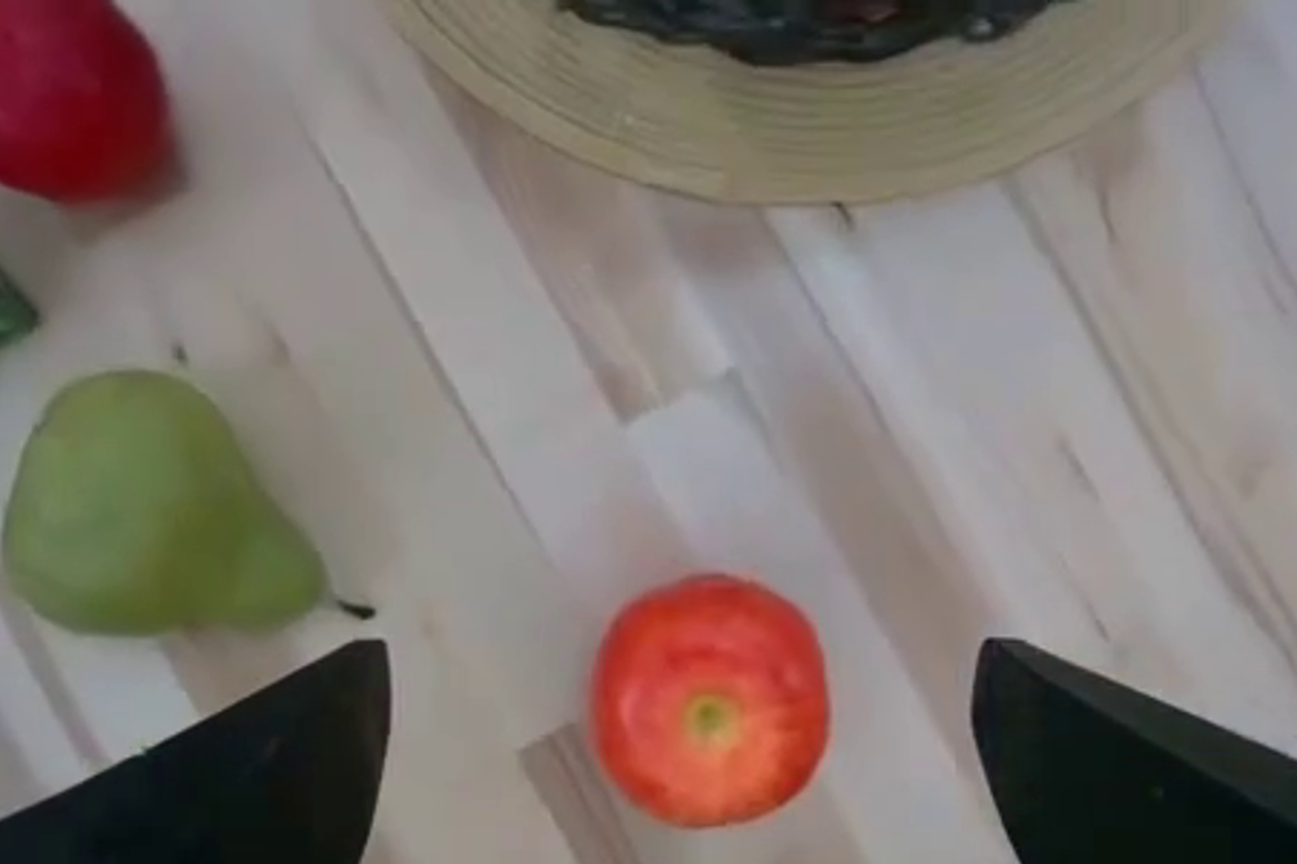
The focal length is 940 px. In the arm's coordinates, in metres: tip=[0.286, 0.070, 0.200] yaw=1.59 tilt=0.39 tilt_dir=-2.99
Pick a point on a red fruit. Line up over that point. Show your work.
Red fruit: pixel (713, 698)
Going straight down, the gripper lands at: (667, 603)
Gap right in the image ≈ 0.012 m
Gap up in the image ≈ -0.026 m
Image right, in the arm's axes = (cos(yaw), sin(yaw)) = (cos(1.59), sin(1.59)) = (-0.019, 1.000)
Image up, in the arm's axes = (-sin(yaw), cos(yaw)) = (-1.000, -0.019)
Move = gap right * image right + gap up * image up = 0.012 * (-0.019, 1.000) + (-0.026) * (-1.000, -0.019) = (0.026, 0.012) m
Goal = tip + move = (0.286, 0.070) + (0.026, 0.012) = (0.312, 0.082) m
Distance to move = sqrt(0.026^2 + 0.012^2) = 0.029 m
Already lined up (within 0.02 m)? 0.029 >= 0.02, so no
